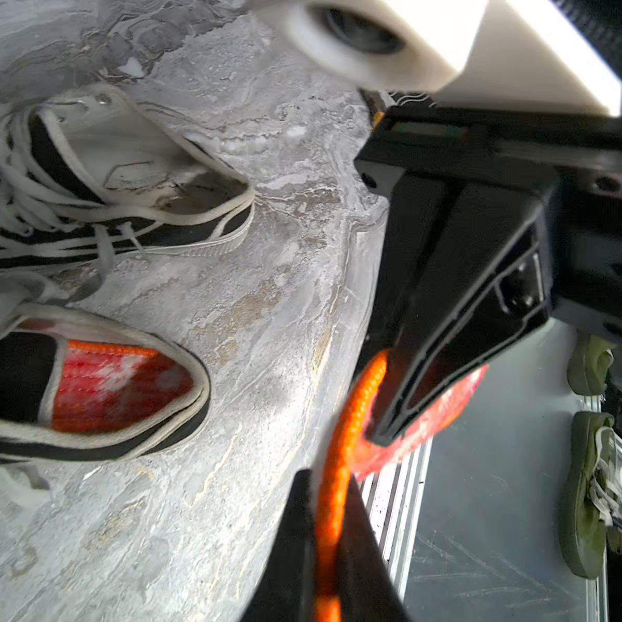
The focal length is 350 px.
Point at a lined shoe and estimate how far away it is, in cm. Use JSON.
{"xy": [594, 497], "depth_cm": 55.3}
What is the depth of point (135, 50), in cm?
33.1
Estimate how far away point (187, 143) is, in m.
0.269
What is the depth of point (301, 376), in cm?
35.6
